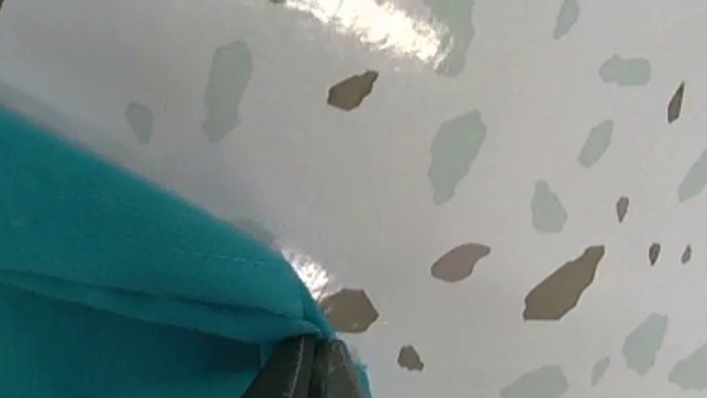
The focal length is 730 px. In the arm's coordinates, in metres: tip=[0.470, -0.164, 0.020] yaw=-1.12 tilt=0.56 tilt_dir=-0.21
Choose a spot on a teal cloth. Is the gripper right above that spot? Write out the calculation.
Teal cloth: pixel (250, 309)
Spot straight below the gripper: (306, 337)
Gap right in the picture: about -0.013 m
Gap up in the picture: about 0.013 m
Picture right, in the arm's axes = (cos(yaw), sin(yaw)) = (cos(-1.12), sin(-1.12)) = (0.436, -0.900)
Picture up, in the arm's axes = (-sin(yaw), cos(yaw)) = (0.900, 0.436)
Move = gap right * picture right + gap up * picture up = -0.013 * (0.436, -0.900) + 0.013 * (0.900, 0.436) = (0.006, 0.017) m
New position = tip + move = (0.470, -0.164) + (0.006, 0.017) = (0.476, -0.147) m
Distance to move = sqrt(0.006^2 + 0.017^2) = 0.018 m
Lined up (within 0.02 m)? 0.018 < 0.02, so yes
